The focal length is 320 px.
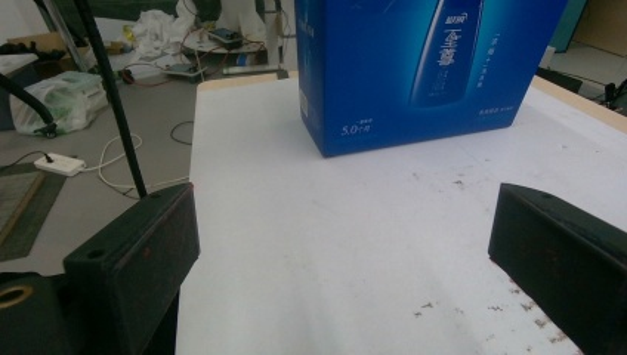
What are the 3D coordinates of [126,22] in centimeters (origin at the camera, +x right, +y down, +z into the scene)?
(-138.9, -114.7, 237.3)

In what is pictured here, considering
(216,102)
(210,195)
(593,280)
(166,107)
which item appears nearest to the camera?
(593,280)

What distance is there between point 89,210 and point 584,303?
1.560m

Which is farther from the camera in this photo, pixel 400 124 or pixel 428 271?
pixel 400 124

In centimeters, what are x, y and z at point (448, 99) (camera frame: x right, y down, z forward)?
(14.8, -8.4, 35.1)

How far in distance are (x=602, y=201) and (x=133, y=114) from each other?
7.070 feet

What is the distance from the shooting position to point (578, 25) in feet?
8.811

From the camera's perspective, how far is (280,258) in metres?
0.261

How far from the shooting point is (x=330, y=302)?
9.00 inches

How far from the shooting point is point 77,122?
1.790m

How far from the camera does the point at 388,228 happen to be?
0.278 metres

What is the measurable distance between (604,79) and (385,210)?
108.94 inches

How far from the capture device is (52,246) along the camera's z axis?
3.794 ft

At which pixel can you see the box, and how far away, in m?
(413,67), 0.320 m

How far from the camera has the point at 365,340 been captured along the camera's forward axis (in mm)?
206

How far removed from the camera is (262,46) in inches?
92.04

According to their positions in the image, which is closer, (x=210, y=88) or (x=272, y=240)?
(x=272, y=240)

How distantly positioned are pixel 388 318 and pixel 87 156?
1839 millimetres
